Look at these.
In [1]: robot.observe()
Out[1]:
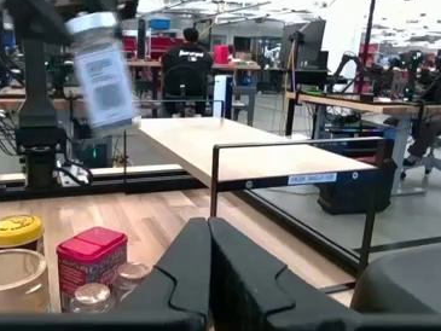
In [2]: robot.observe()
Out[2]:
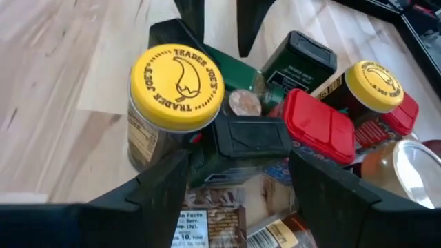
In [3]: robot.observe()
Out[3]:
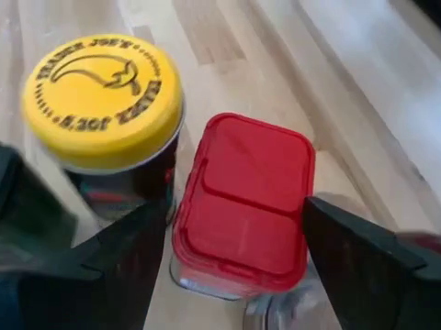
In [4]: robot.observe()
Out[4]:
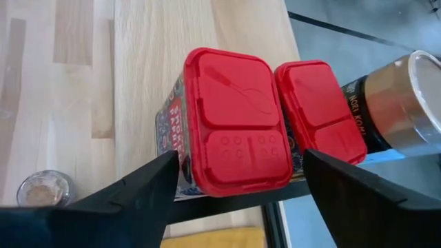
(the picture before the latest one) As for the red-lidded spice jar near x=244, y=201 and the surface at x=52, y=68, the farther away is the red-lidded spice jar near x=244, y=201.
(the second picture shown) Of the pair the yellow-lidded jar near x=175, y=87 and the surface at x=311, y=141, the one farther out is the surface at x=311, y=141.
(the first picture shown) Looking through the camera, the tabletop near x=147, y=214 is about 2 feet away.
